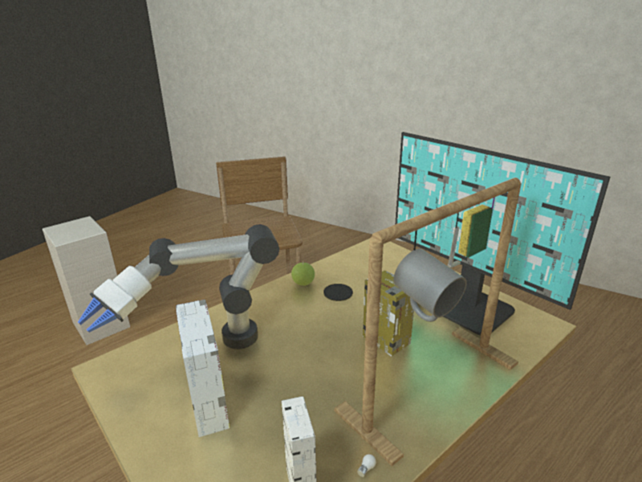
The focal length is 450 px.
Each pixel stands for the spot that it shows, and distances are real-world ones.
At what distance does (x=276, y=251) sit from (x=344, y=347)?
29.1 centimetres

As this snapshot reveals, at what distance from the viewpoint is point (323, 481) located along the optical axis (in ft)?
2.56

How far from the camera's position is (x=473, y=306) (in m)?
1.21

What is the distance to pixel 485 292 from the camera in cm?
129.3

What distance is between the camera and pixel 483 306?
1.21m

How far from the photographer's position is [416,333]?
1131 mm

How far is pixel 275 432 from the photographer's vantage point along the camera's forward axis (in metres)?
0.87

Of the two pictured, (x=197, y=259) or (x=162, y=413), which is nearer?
(x=162, y=413)

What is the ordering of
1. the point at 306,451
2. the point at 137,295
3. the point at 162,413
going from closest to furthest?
the point at 306,451, the point at 162,413, the point at 137,295

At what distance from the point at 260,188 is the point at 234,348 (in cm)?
182.7

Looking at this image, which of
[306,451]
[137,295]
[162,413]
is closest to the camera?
[306,451]

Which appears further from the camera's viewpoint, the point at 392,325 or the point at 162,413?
the point at 392,325

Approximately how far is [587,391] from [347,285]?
1589mm

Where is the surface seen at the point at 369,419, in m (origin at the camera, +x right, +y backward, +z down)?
(0.090, -0.837, 0.331)

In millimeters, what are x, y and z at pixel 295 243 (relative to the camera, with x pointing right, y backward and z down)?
(-145, -2588, 16)

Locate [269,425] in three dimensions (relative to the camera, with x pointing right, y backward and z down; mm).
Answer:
(-102, -888, 362)

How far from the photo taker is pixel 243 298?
103.2cm

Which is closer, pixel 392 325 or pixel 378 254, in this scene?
pixel 378 254

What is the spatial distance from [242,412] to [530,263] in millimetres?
718

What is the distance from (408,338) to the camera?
1082 mm

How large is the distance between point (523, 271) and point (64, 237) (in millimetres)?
2189

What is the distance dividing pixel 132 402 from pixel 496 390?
30.20 inches

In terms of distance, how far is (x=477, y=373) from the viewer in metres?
1.01
